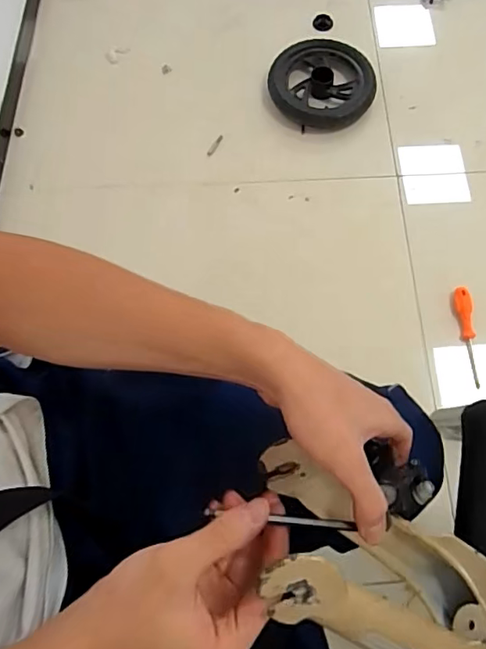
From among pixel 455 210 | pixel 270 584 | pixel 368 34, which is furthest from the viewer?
pixel 368 34

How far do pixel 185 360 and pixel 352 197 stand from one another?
86.9 centimetres

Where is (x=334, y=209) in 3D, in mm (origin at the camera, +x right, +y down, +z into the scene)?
(209, -271, 1104)

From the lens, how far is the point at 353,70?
1.15 metres

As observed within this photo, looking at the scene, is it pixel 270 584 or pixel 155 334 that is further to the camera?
pixel 155 334

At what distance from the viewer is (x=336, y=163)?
1.14 meters

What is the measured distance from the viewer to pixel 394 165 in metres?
1.12

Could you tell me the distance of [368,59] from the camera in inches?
45.13

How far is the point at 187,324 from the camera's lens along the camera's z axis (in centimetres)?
34.7

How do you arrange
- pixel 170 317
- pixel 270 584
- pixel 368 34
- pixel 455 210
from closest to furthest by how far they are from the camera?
1. pixel 270 584
2. pixel 170 317
3. pixel 455 210
4. pixel 368 34

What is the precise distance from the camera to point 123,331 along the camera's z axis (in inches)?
13.80

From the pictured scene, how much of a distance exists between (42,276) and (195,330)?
104mm

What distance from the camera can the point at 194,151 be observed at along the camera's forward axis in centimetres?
118.0

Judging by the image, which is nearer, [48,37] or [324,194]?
[324,194]

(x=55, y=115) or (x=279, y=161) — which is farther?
(x=55, y=115)

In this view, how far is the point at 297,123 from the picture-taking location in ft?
3.79

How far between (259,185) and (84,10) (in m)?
0.75

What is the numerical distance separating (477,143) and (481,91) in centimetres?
17.4

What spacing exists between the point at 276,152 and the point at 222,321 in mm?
911

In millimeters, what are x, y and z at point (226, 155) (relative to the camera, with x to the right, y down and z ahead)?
(-36, -413, 1166)

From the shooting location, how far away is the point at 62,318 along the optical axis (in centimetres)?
35.1

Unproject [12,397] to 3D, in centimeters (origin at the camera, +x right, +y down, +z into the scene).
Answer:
(-18.1, 5.0, 44.8)

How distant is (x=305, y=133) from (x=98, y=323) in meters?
0.97
